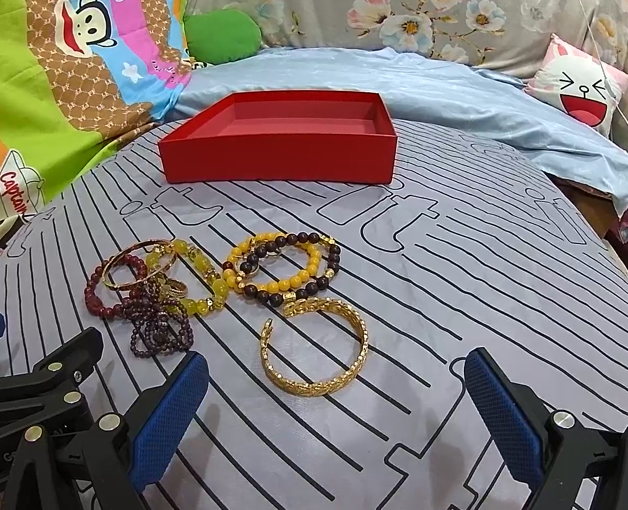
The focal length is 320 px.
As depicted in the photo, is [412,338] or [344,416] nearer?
[344,416]

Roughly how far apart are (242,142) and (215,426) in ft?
0.788

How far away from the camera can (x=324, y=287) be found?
197 millimetres

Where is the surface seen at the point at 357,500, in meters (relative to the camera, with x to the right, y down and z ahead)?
(0.016, 0.100, 0.100)

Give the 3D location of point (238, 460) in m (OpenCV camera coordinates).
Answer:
(-0.035, 0.089, 0.116)

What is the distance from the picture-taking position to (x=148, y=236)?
246mm

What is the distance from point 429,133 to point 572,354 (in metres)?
0.393

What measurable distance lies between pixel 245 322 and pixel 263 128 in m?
0.351

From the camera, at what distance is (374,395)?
0.463 feet

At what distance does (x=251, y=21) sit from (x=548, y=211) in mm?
1333

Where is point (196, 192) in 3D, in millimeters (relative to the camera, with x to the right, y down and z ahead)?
(-117, -62, 299)

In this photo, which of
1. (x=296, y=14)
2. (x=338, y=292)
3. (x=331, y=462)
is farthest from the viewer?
(x=296, y=14)

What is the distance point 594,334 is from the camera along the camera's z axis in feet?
0.491

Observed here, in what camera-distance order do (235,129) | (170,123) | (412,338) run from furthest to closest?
1. (170,123)
2. (235,129)
3. (412,338)

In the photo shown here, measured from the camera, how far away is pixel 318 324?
0.582ft

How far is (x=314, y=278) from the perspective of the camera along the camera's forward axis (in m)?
0.207

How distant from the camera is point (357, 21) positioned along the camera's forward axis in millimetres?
1043

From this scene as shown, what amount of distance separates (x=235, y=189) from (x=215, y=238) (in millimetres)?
76

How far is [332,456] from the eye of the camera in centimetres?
11.8

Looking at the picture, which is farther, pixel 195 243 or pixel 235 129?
pixel 235 129

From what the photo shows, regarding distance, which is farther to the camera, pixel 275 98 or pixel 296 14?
pixel 296 14

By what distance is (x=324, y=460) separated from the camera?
11.6 cm

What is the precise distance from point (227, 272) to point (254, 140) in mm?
139
